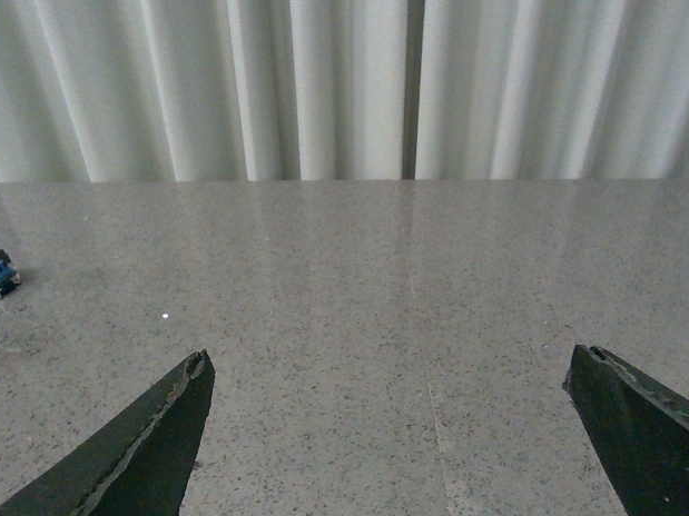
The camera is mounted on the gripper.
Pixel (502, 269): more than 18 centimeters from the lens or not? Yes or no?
yes

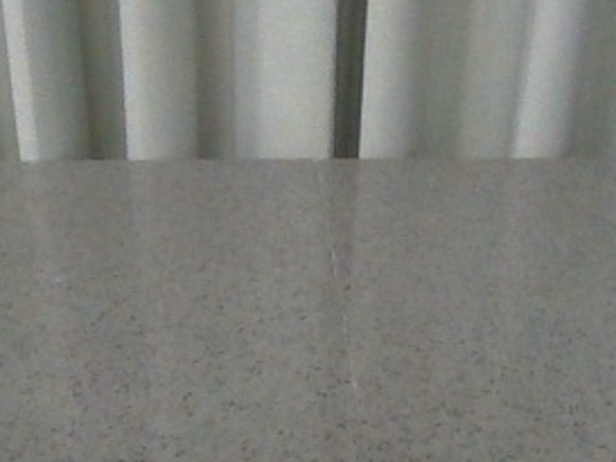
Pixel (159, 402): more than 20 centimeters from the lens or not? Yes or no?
yes

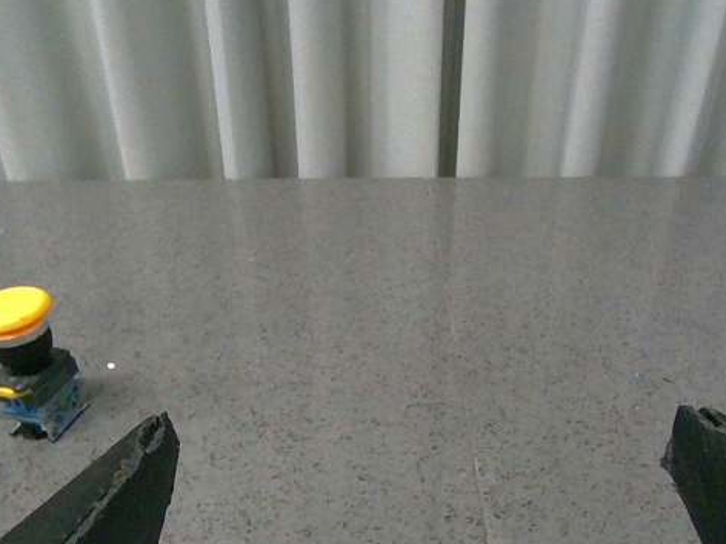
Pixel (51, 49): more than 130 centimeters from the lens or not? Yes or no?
no

